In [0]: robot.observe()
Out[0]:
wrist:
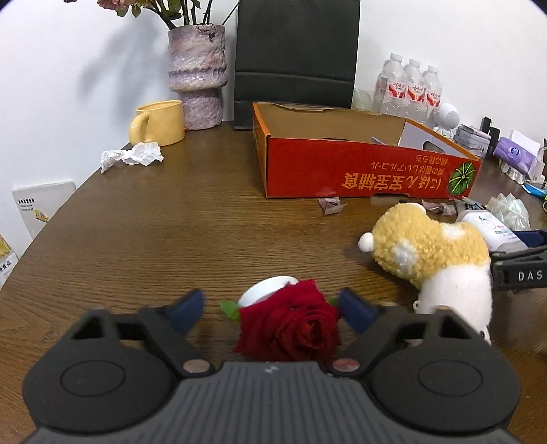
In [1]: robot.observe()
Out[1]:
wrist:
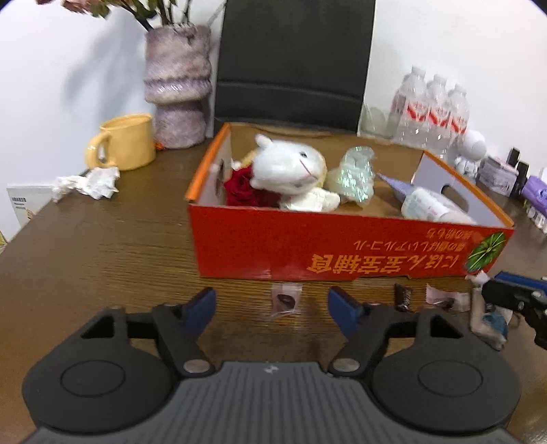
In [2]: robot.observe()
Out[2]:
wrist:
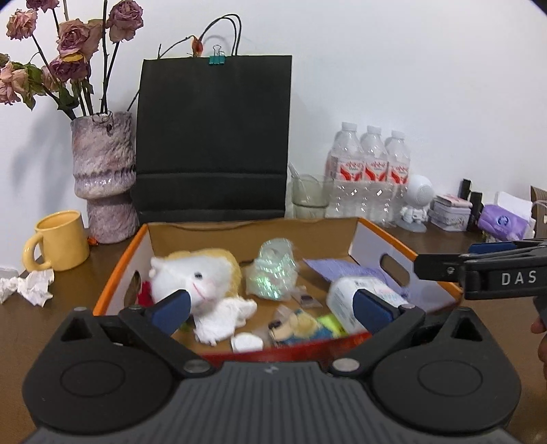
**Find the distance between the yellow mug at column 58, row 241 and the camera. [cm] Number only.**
29.6

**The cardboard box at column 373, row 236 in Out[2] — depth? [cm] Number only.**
35.6

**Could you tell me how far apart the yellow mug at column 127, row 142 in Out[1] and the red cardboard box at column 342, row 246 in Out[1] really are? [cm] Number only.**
35.3

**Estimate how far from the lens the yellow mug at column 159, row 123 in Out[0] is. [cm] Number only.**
40.4

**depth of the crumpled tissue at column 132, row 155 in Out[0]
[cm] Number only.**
35.3

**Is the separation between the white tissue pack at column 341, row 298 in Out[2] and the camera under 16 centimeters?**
No

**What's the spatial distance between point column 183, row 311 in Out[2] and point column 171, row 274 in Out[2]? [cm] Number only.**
8.1

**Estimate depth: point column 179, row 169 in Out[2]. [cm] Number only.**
38.8

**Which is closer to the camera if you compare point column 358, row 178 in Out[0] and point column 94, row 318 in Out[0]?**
point column 94, row 318 in Out[0]

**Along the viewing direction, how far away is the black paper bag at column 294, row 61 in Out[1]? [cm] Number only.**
35.4

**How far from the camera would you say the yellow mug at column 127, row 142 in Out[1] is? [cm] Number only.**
33.8

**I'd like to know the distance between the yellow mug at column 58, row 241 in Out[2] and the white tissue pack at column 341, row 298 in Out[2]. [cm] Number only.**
40.8

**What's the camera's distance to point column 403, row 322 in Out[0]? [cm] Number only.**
7.9

